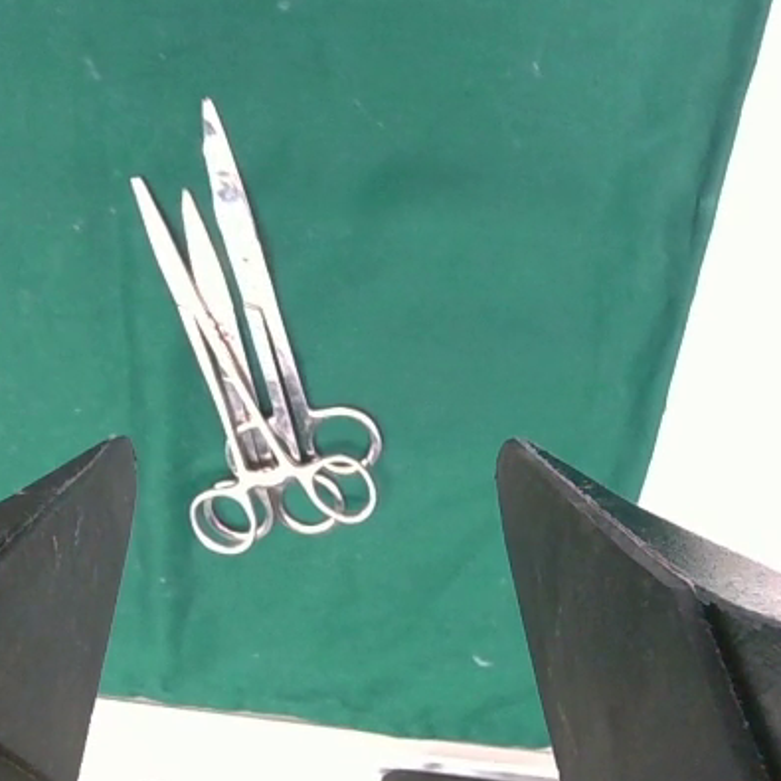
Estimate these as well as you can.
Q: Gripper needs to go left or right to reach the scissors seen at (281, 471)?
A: left
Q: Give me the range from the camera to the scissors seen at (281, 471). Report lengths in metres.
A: roughly 0.280 meters
